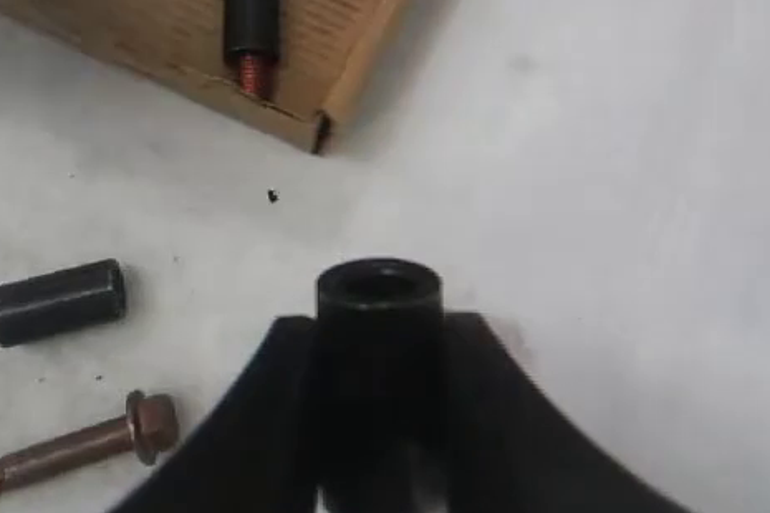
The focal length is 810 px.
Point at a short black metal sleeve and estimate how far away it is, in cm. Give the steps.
Location: (72, 300)
Edges: (50, 273), (64, 331)
Size in pixels = √((64 − 50)² + (331 − 273)²) = 60 px
Real size ≈ 1.7 cm
Depth = focal length × real size / size in pixels = 810 × 1.7 / 60 = 22.9 cm
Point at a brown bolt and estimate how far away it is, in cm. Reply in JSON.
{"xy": [146, 432], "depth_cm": 22.1}
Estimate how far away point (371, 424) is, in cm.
10.5
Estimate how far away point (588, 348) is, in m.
0.255
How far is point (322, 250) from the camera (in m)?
0.255
